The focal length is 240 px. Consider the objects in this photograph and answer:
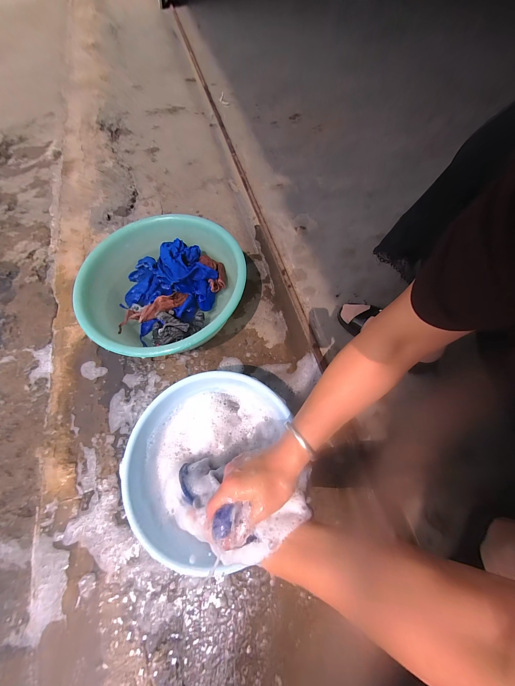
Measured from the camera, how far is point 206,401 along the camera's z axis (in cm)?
46.5

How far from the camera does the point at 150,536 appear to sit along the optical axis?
0.34 meters

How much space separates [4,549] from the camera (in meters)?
0.42

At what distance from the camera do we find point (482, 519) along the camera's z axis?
0.43m

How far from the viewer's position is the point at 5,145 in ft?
3.04

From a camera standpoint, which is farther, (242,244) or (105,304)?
(242,244)

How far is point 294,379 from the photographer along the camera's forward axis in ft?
1.74

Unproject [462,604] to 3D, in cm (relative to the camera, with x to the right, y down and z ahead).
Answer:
(16.5, 21.1, 19.0)

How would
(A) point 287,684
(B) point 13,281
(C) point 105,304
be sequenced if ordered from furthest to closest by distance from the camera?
(B) point 13,281, (C) point 105,304, (A) point 287,684

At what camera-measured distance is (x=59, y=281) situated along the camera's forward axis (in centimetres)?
63.9

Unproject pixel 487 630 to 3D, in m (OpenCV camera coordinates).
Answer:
(0.172, 0.216, 0.176)

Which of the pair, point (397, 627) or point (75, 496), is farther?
point (75, 496)

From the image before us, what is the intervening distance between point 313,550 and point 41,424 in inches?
22.69

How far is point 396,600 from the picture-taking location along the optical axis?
21.1cm

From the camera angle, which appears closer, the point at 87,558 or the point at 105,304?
the point at 87,558

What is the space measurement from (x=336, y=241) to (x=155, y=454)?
72.8 cm

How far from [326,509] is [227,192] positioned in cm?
89.9

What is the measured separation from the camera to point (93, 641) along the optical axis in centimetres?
37.0

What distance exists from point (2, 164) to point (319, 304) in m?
1.29

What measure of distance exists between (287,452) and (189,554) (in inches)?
8.64

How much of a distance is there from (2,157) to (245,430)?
1.36 m

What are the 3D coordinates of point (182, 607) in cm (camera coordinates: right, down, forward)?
(-12.2, 43.1, 38.3)

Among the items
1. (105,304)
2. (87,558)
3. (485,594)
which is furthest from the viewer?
(105,304)
